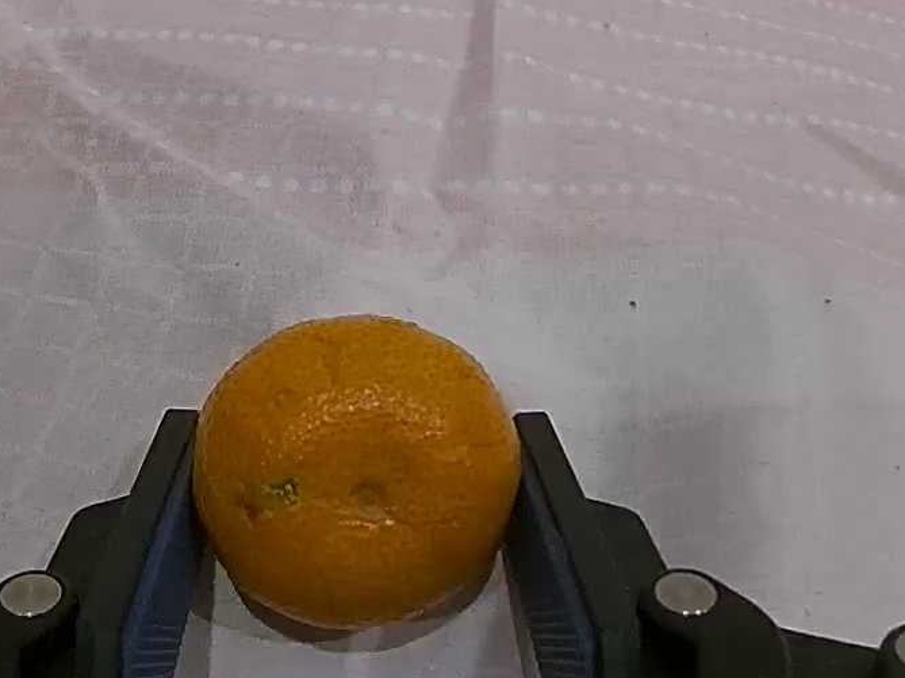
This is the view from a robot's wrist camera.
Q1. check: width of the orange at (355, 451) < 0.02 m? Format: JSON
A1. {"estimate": false}

